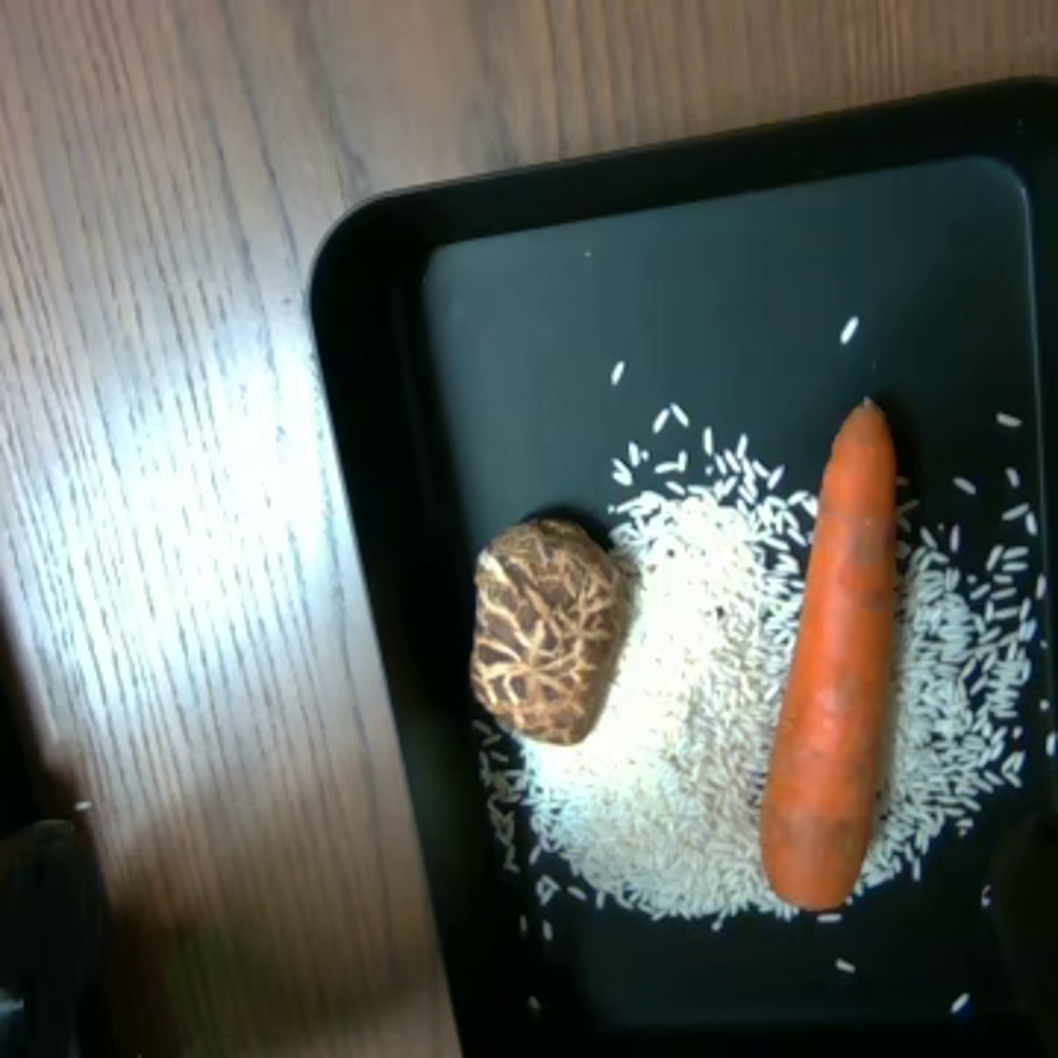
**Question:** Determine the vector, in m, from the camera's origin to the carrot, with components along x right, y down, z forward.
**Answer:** (0.072, 0.059, 0.249)

